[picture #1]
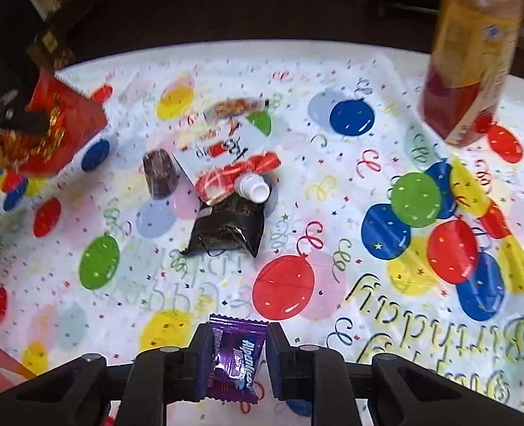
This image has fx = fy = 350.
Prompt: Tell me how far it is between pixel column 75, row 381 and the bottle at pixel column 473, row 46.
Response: around 28.9 cm

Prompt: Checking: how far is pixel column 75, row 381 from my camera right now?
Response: around 6.8 cm

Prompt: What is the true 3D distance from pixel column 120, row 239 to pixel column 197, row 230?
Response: around 8.5 cm

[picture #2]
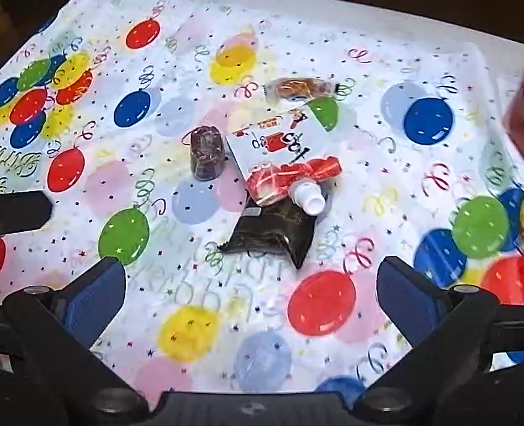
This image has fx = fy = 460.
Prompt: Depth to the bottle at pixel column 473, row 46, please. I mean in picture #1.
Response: around 20.4 cm

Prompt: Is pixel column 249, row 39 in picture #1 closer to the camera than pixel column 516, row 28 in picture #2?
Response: no

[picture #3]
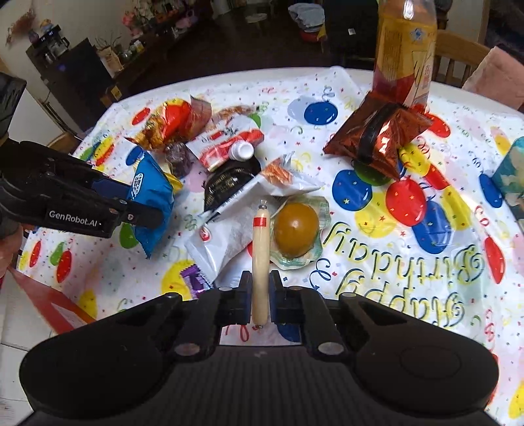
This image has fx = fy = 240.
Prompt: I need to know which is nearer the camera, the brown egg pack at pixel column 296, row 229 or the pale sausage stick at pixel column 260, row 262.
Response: the pale sausage stick

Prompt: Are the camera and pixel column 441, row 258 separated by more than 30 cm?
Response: no

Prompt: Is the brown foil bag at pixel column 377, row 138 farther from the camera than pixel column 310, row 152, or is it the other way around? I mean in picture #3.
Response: pixel column 310, row 152

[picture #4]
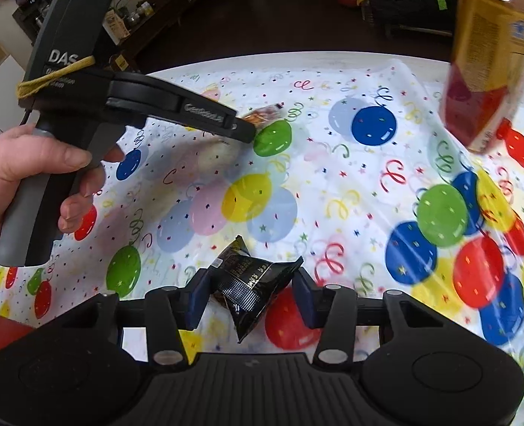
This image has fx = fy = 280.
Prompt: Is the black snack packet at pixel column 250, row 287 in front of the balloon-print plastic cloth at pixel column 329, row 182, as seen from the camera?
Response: yes

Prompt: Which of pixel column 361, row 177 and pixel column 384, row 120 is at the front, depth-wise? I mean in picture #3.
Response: pixel column 384, row 120

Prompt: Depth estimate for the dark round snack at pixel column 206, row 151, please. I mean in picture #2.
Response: around 35.7 cm

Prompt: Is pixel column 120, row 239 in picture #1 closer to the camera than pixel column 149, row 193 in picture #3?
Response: no

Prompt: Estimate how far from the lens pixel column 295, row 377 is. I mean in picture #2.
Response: around 29.5 cm

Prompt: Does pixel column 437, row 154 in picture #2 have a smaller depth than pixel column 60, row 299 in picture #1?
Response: no

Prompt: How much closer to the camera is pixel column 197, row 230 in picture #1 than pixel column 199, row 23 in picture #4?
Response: 197.1 cm

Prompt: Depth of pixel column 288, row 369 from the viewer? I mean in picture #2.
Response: around 29.9 cm

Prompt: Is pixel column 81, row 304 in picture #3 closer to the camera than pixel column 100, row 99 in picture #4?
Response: no

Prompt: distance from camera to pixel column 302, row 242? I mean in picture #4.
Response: around 20.4 cm

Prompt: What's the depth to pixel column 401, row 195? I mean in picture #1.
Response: around 27.4 cm

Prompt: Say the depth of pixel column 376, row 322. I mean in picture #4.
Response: around 8.9 cm

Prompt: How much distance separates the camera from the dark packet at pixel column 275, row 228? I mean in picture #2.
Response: around 31.3 cm

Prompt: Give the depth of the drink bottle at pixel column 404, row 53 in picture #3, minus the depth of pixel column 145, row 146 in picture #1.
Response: -18.9 cm

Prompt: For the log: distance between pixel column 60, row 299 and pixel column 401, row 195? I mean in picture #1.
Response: around 31.0 cm

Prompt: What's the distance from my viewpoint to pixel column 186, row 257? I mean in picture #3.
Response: around 23.0 cm

